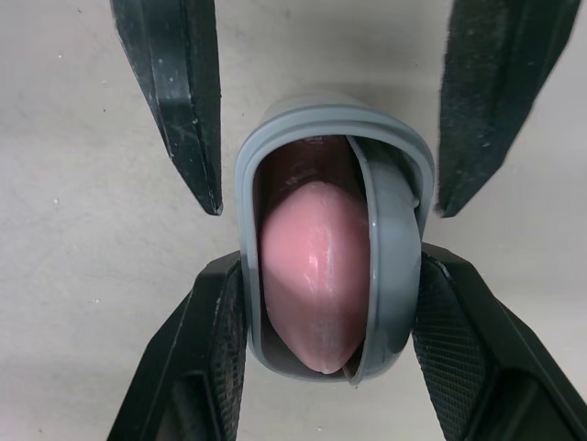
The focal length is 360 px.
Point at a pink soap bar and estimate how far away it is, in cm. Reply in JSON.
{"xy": [315, 236], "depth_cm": 6.7}
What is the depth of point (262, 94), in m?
0.147
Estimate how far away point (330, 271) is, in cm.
6.5
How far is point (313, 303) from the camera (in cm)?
6.6
